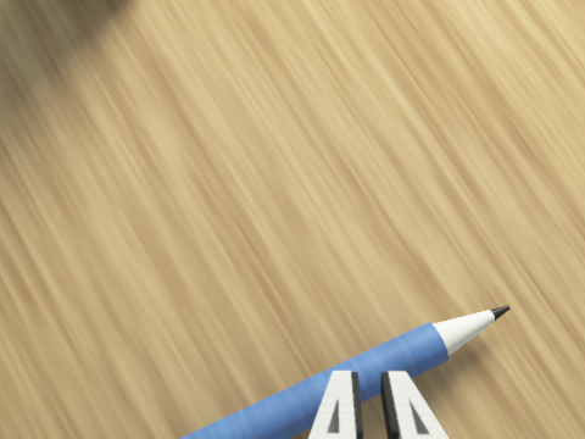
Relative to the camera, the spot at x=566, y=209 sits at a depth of 174 mm.
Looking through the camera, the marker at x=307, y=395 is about 146 mm away.
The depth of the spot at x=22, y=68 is 175 mm.
